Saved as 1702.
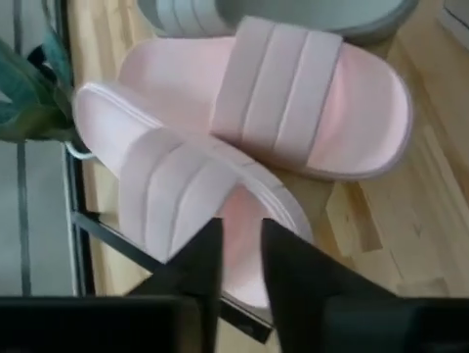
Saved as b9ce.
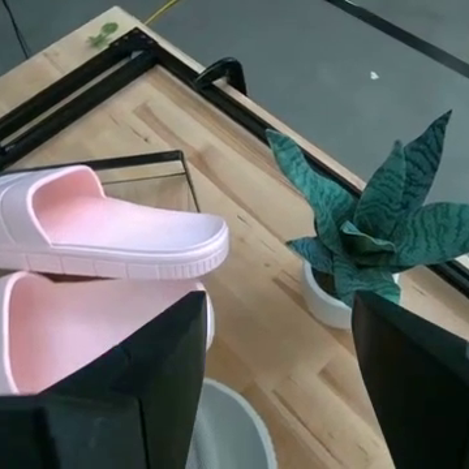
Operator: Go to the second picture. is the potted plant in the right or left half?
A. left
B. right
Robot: B.
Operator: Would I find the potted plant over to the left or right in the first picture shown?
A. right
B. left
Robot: B.
